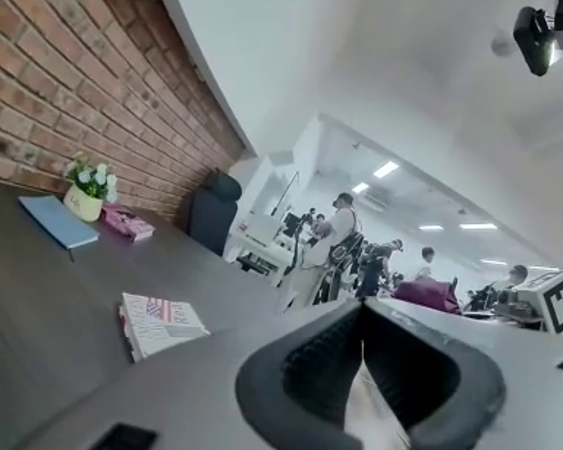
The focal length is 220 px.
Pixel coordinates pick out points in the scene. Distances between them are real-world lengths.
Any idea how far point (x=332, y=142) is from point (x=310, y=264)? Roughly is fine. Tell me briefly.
Straight-line distance, point (x=332, y=142) to point (x=310, y=264): 303 centimetres.
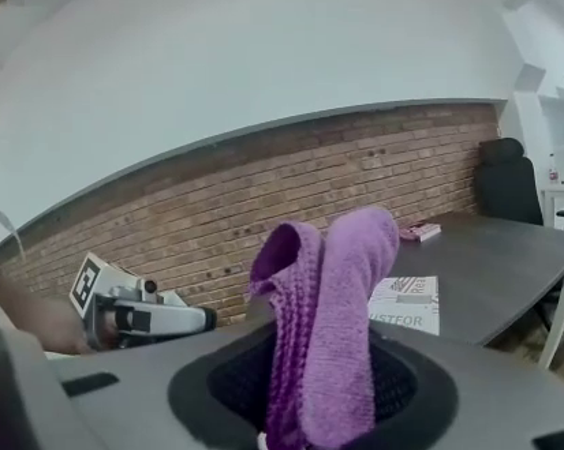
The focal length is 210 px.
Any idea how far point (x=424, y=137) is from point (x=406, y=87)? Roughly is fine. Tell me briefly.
Straight-line distance, point (x=424, y=137) to point (x=406, y=87): 31 centimetres.
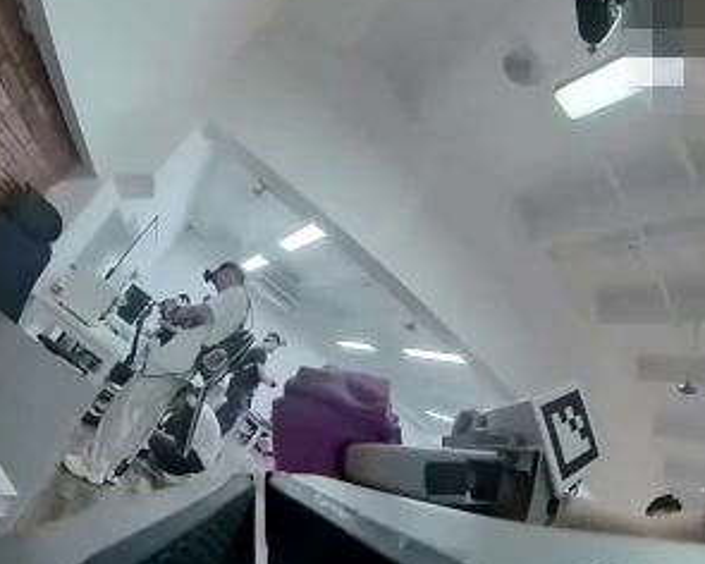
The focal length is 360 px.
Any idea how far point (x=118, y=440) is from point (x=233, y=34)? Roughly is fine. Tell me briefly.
Straight-line distance, point (x=118, y=440) to point (x=233, y=34): 244 centimetres.
